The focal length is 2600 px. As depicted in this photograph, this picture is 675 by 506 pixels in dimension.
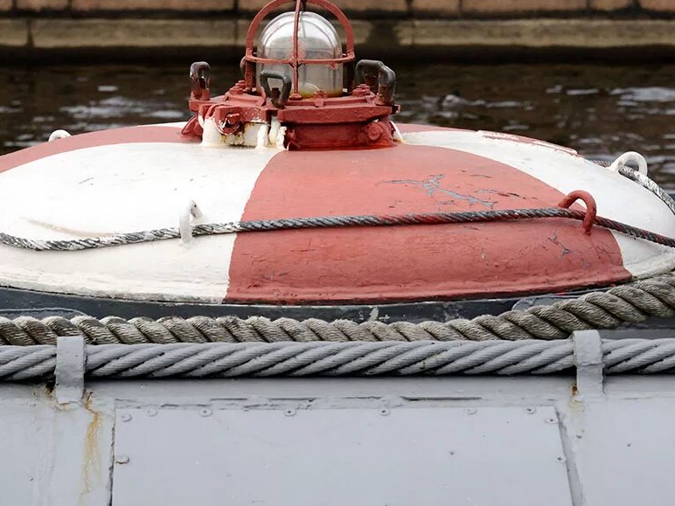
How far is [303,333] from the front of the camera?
5.14 m

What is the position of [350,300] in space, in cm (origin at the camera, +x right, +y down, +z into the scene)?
(3, 11, 589)

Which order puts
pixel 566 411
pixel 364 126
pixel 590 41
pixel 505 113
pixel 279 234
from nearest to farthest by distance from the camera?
pixel 566 411 < pixel 279 234 < pixel 364 126 < pixel 505 113 < pixel 590 41

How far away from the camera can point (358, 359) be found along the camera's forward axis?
16.2ft

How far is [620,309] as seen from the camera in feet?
17.8

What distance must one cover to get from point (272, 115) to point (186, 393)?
2062 mm

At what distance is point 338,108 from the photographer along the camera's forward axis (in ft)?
22.7

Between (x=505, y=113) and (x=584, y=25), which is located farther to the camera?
(x=584, y=25)

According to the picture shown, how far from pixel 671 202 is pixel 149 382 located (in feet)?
8.58

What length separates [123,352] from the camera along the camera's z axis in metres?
4.90

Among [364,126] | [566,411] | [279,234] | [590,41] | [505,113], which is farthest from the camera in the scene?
[590,41]

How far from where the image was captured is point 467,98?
26.1 m

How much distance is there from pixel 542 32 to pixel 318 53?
23141 mm

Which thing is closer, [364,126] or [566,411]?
[566,411]

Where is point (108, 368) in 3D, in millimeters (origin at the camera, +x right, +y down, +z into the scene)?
(-431, 217, 4895)

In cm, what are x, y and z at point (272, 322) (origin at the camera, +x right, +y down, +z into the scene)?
(-13, 14, 524)

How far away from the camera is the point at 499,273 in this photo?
5991 mm

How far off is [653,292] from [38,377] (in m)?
1.34

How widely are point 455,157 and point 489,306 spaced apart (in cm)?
92

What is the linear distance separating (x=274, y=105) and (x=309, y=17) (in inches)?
13.7

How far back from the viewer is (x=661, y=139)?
22585mm

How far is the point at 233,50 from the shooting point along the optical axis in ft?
97.8
